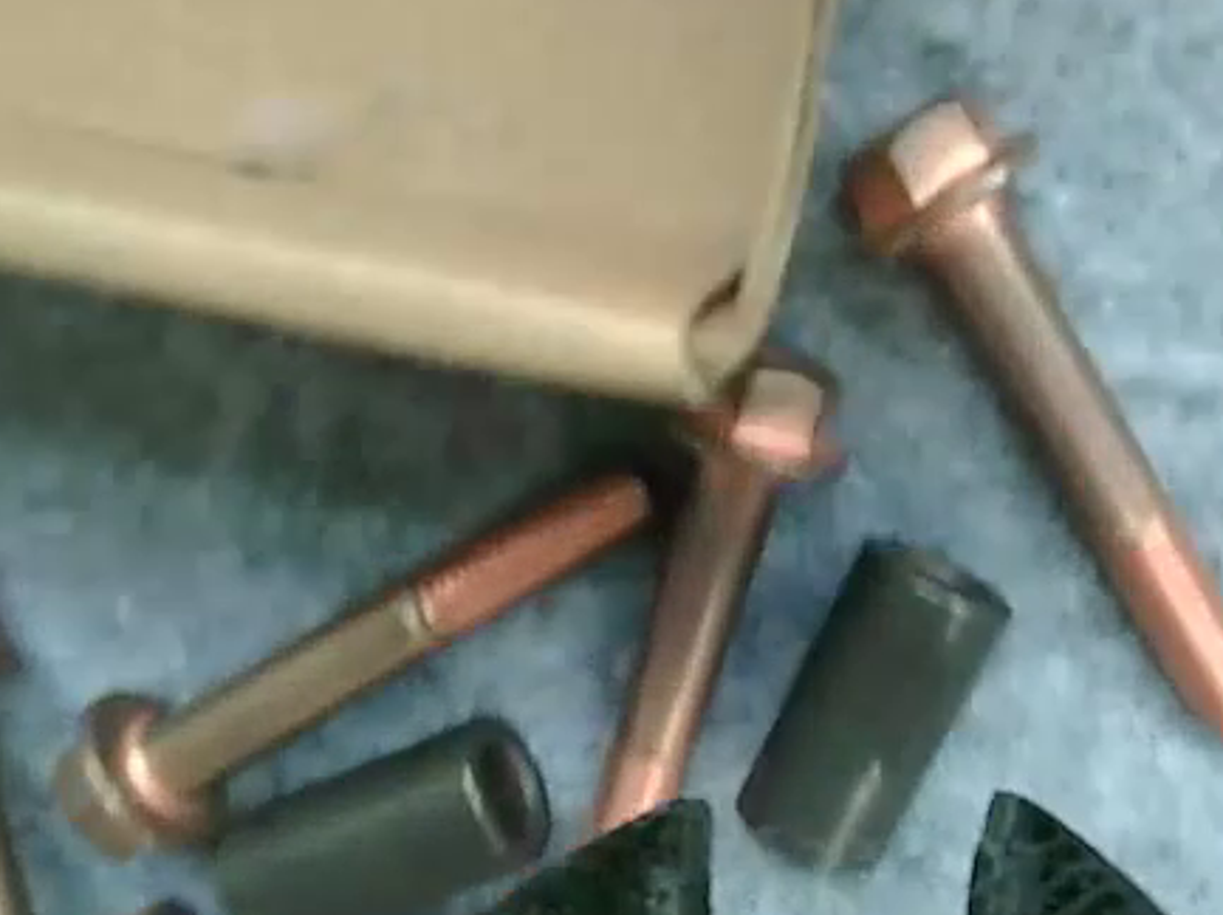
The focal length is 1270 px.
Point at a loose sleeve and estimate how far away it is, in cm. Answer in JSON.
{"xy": [874, 701], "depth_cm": 13.7}
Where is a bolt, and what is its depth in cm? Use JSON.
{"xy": [707, 600], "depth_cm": 13.5}
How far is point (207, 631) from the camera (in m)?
0.149
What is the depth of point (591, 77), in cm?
12.7
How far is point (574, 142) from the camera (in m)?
0.128
